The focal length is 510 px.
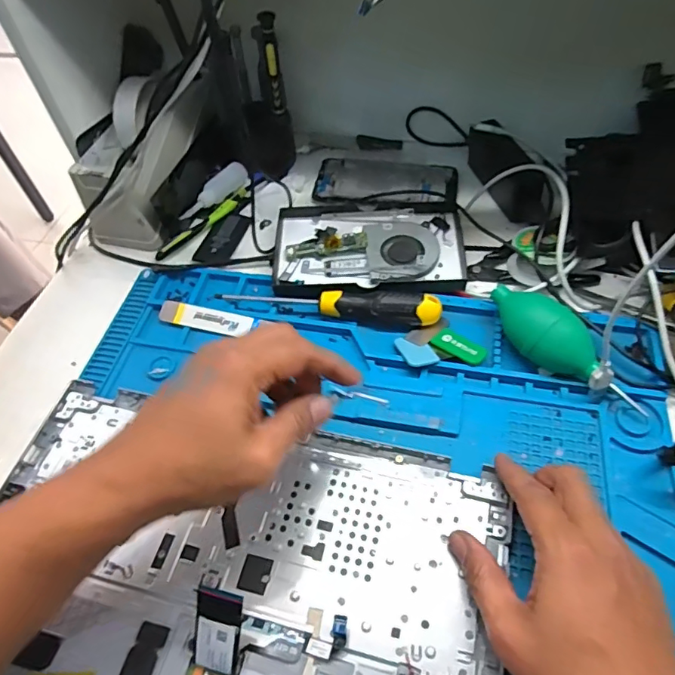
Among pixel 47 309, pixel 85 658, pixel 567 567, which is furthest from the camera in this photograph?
pixel 47 309

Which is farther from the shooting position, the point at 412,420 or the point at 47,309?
the point at 47,309

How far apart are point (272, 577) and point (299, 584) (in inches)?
0.74

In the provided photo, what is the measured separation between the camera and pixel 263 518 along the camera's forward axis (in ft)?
1.183

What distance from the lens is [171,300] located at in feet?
1.578

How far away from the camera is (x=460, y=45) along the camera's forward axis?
77.4 cm

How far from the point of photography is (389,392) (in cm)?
40.9

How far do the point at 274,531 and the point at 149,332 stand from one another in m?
0.225

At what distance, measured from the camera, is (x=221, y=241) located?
0.531 m

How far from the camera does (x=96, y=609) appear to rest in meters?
0.333

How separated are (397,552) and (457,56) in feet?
2.419

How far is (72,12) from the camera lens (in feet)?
1.694

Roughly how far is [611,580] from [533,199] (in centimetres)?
35.7

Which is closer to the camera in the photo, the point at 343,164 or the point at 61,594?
the point at 61,594

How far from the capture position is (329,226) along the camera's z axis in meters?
0.515

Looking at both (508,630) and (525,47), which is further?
(525,47)

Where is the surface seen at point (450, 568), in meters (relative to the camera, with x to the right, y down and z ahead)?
(0.074, 0.152, 0.332)

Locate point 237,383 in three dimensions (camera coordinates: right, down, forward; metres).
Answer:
(-0.055, 0.026, 0.279)

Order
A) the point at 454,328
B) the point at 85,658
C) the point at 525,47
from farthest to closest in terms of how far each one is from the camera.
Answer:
the point at 525,47 → the point at 454,328 → the point at 85,658

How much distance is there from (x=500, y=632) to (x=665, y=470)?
0.187m

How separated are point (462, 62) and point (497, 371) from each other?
22.92 inches

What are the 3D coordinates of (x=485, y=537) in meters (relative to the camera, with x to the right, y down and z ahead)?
(0.100, 0.135, 0.343)

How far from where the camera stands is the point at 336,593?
12.98 inches
